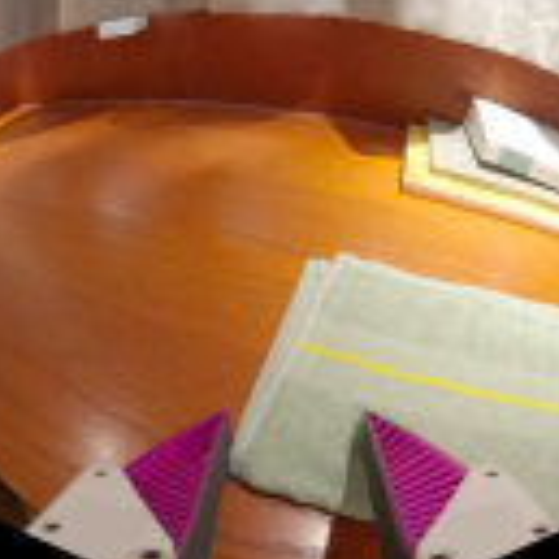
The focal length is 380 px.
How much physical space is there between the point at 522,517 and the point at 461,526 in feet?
0.06

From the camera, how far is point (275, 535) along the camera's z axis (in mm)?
159

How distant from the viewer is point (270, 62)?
0.54m

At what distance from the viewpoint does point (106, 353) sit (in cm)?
23.7

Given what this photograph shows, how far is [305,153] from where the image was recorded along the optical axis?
1.514 ft

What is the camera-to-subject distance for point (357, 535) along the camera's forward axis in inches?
6.22

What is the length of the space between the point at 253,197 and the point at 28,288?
23.8cm

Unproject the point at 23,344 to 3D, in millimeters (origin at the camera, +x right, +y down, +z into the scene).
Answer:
(-193, 50, 235)

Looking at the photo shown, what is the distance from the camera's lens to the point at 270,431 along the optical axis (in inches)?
7.76

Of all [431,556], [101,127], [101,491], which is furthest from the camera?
[101,127]

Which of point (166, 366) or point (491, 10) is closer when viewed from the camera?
point (166, 366)

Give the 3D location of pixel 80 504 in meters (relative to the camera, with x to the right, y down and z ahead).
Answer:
(-0.055, 0.062, 0.079)

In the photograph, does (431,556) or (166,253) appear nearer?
(431,556)

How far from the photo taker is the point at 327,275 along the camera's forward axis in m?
0.29

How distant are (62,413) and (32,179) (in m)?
0.37

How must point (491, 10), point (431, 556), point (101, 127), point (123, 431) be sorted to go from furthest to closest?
point (101, 127), point (491, 10), point (123, 431), point (431, 556)

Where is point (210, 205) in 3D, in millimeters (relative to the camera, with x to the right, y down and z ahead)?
(-69, -73, 369)

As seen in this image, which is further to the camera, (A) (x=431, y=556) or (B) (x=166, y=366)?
(B) (x=166, y=366)

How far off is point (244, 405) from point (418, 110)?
1.645 feet

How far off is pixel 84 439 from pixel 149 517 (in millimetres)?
140

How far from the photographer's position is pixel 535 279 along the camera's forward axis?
0.30 metres

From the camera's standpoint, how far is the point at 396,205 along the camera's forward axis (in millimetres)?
377

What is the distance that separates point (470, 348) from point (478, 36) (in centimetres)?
38.1
